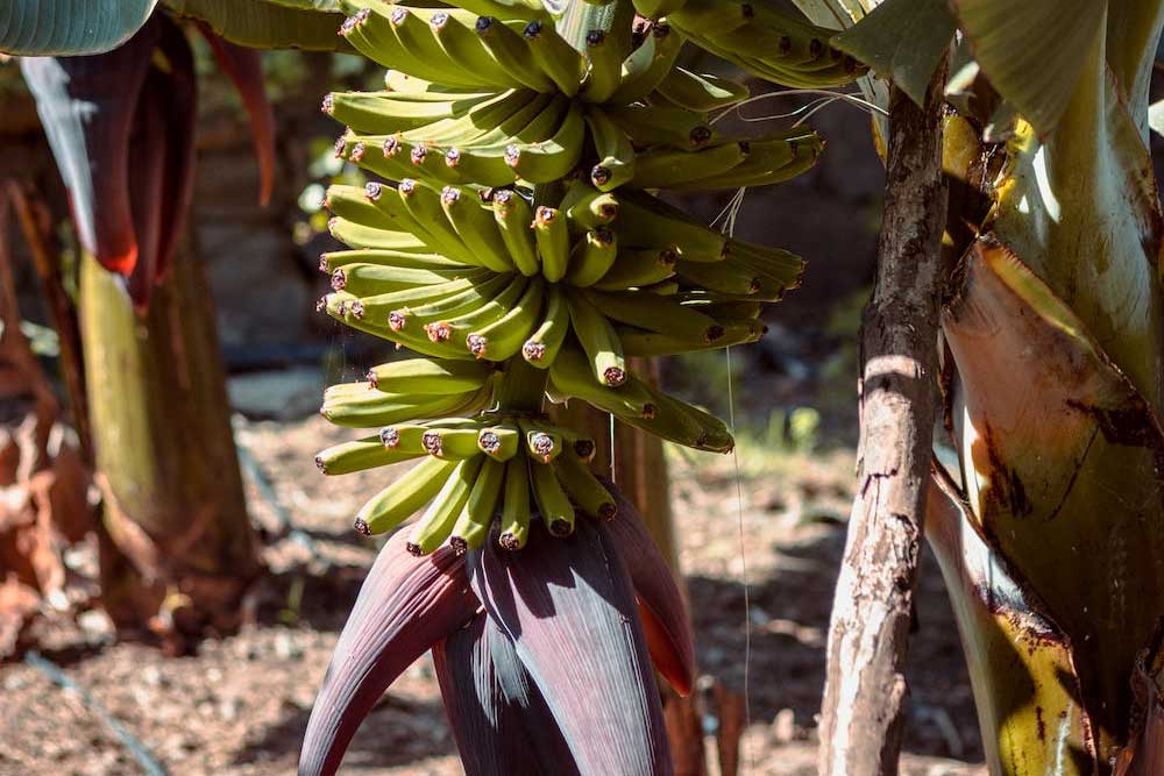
[request] Where along the depth axis is the unripe banana at (397, 109), counting from the camera? Give it in feet.
[reply] About 4.2 feet.
[request] How far apart are the banana bunch at (540, 277) and the unripe banana at (397, 109) in real space, point to point? Give it in feet.
[reply] About 0.5 feet.
[request] depth from camera for the banana bunch at (540, 277)
Give it in feet.
[reply] About 4.2 feet.
